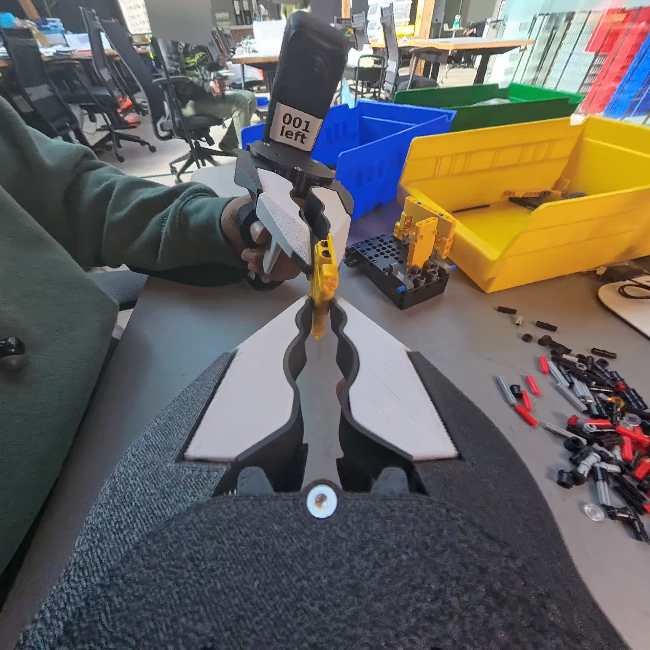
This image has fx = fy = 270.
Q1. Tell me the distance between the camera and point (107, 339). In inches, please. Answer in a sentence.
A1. It's about 9.3 inches away.

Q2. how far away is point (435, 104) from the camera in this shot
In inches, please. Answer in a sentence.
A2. It's about 24.6 inches away.

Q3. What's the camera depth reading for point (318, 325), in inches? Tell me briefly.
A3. About 5.9 inches from the camera.

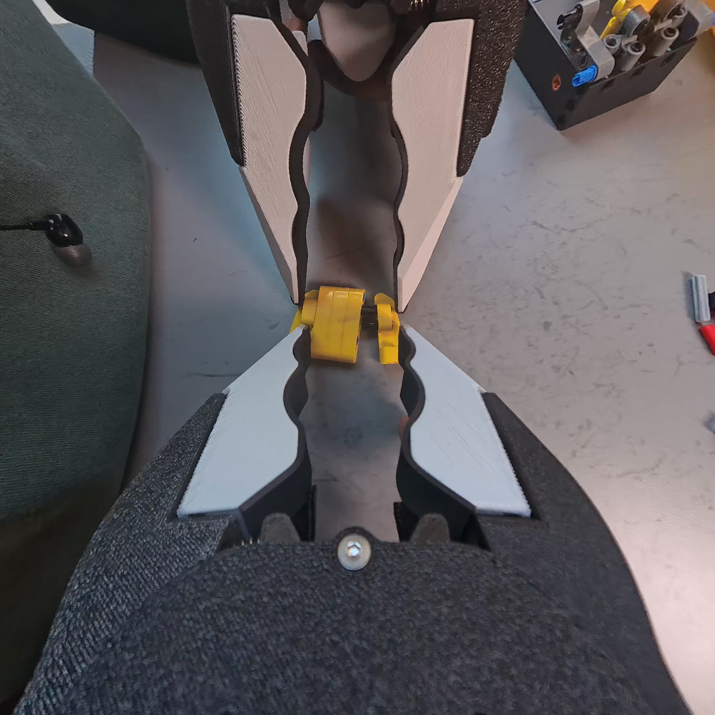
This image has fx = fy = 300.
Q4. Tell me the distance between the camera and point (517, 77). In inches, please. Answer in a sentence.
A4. It's about 7.0 inches away.

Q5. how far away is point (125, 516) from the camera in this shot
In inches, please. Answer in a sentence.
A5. It's about 2.4 inches away.

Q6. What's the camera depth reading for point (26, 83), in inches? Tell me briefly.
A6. About 5.6 inches from the camera.

